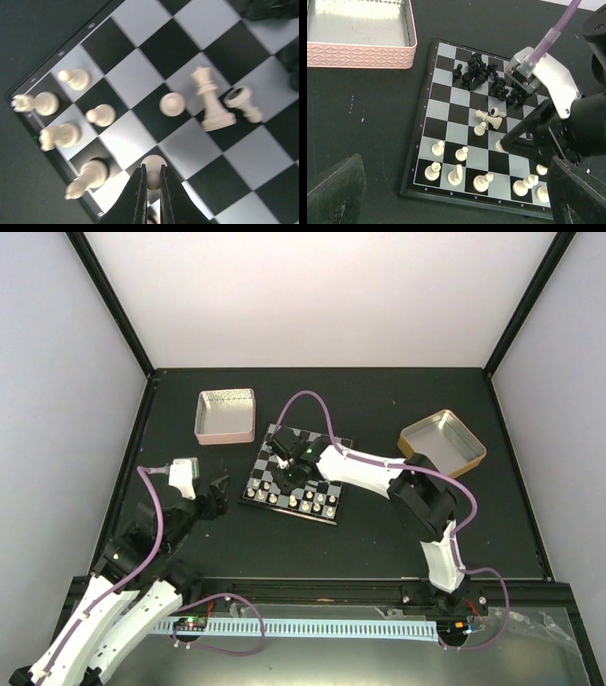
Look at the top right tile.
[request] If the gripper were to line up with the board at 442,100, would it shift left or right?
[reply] left
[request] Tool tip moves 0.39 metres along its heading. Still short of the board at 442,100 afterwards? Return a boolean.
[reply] false
